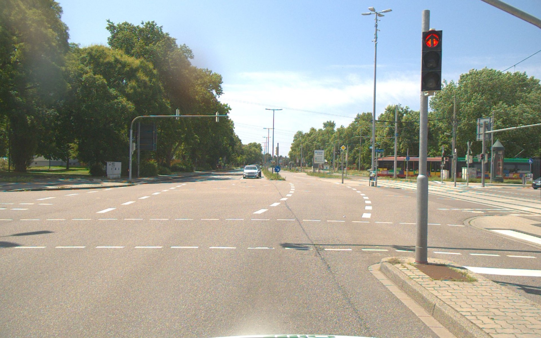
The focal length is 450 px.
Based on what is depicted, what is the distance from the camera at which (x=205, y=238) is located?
929 cm

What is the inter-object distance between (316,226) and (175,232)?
3.56 metres

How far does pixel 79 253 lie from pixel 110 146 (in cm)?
3893

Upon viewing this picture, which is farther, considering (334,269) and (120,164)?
(120,164)

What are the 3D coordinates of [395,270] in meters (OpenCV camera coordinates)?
(1.63, 1.35, 6.15)

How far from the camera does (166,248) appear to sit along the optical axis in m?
8.12

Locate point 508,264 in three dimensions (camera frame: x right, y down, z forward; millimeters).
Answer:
(3870, 1557, 7550)

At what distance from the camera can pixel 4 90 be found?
37.2 m

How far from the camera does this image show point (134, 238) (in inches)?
370

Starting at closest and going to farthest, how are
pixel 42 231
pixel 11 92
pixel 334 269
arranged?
pixel 334 269
pixel 42 231
pixel 11 92

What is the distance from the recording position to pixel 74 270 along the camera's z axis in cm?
646

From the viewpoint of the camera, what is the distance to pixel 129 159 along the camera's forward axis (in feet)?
142

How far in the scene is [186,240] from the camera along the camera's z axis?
9.09m

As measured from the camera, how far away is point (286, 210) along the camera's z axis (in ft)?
49.7

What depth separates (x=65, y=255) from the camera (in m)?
7.58

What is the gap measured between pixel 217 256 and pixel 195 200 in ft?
39.6

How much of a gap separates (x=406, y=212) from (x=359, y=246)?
25.4 ft

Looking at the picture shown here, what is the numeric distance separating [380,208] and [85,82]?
98.2 ft

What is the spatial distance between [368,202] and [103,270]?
1503cm

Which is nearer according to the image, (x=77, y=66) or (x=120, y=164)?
(x=77, y=66)

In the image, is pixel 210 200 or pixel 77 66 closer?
pixel 210 200

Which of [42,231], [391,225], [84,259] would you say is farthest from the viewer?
[391,225]

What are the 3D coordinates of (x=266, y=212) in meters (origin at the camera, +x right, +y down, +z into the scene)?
(-0.26, 1.40, 14.41)
